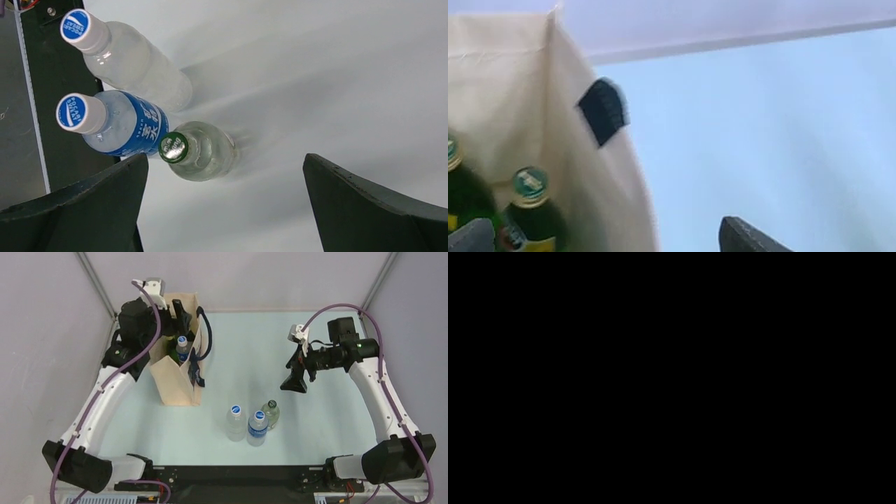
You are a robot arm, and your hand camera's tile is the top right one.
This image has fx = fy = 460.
**How far am I from the bag at (x=513, y=86), measured at the fingertips?
A) 7 centimetres
B) 4 centimetres
C) 22 centimetres
D) 12 centimetres**
C)

